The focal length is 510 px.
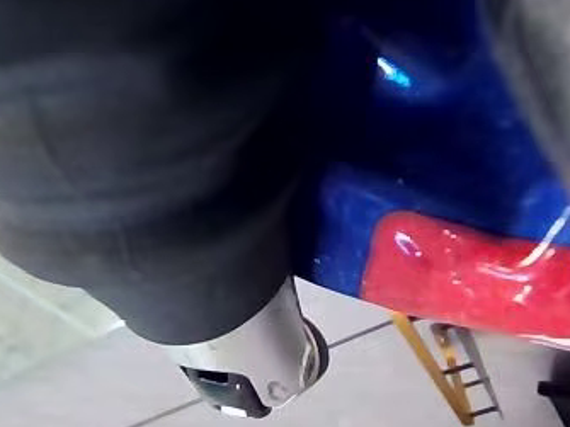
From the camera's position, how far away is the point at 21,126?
0.215 feet

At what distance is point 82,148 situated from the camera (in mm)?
68

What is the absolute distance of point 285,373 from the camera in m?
0.115

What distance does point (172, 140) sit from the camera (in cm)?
6.9

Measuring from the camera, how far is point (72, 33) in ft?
0.187

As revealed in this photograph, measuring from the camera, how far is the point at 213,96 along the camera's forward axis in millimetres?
68

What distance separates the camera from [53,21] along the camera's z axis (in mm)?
56

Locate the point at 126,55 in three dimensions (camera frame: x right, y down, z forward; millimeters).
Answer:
(-18, -18, 60)

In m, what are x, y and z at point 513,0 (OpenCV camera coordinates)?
(0.023, -0.021, 0.053)

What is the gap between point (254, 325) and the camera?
10.4 cm

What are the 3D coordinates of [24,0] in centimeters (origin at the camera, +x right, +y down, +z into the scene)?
(-2.6, -2.1, 5.4)

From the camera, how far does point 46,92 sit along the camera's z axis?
0.204ft
